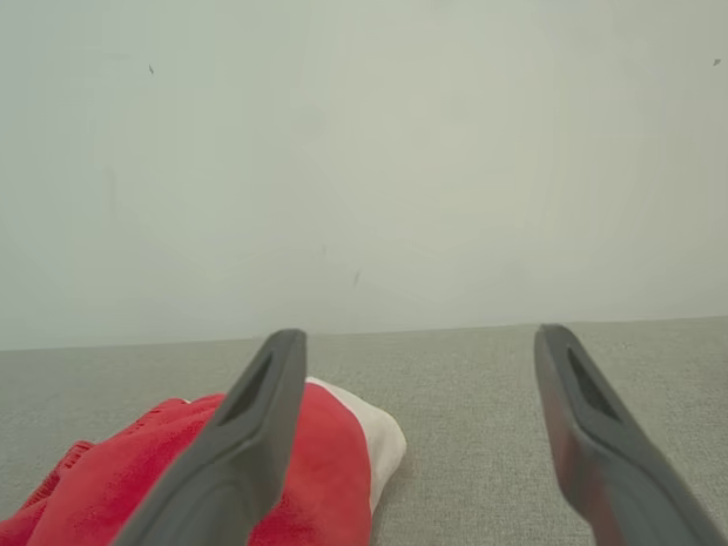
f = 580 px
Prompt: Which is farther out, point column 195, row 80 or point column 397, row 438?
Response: point column 195, row 80

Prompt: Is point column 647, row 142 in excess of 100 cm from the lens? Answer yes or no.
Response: no

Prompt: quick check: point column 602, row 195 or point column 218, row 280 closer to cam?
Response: point column 602, row 195

